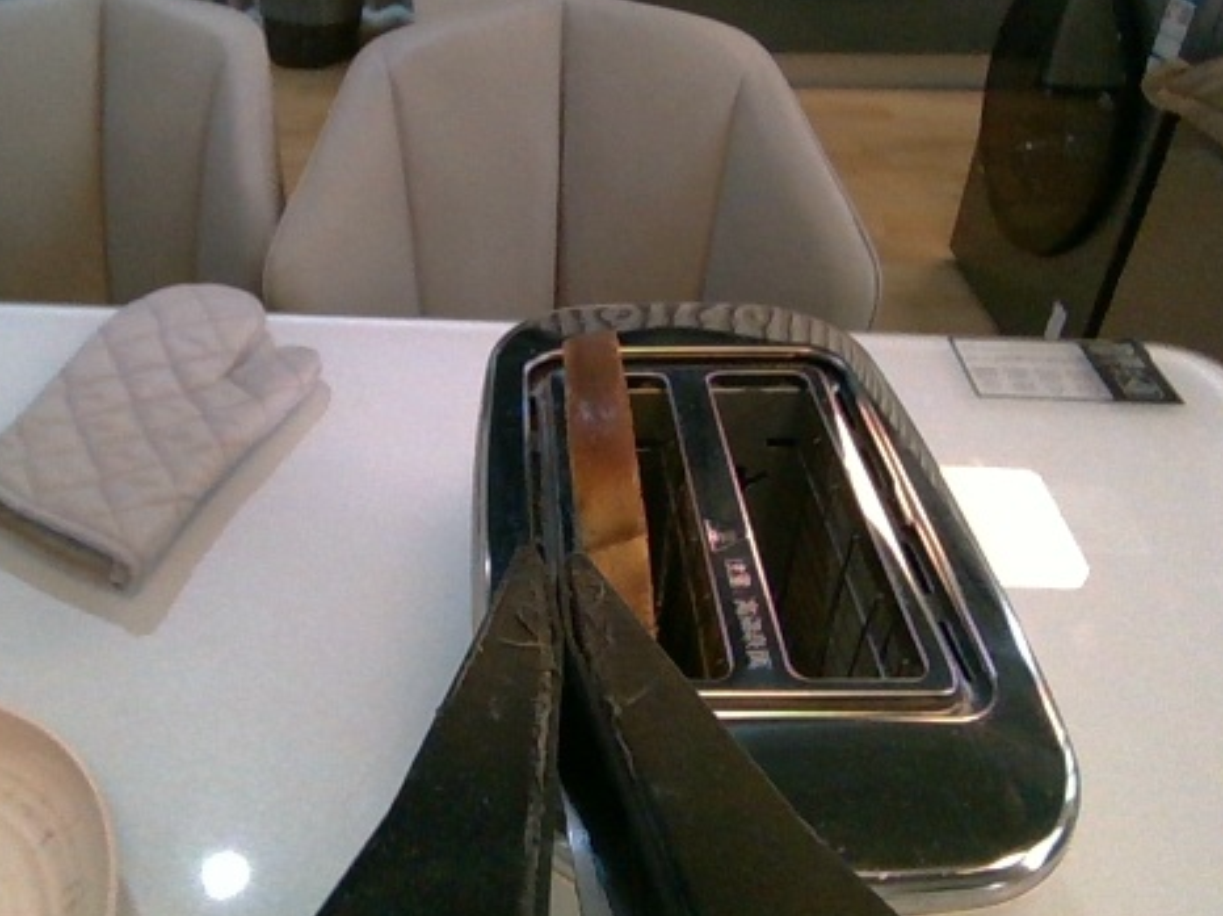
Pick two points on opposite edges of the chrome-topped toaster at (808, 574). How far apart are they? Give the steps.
Real size ≈ 23.9 cm
Endpoints: (497, 346), (1075, 770)
Apparent size = √((1075 - 497)² + (770 - 346)²) = 717 px
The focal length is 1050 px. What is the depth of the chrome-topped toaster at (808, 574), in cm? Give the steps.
Distance = focal length × real size / apparent size = 1050 × 23.9 / 717 = 35.0 cm
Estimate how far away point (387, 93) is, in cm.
88.4
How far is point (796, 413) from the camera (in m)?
0.409
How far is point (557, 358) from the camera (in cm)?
41.3
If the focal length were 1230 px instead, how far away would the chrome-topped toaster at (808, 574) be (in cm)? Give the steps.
Distance = focal length × real size / apparent size = 1230 × 23.9 / 717 = 41.0 cm
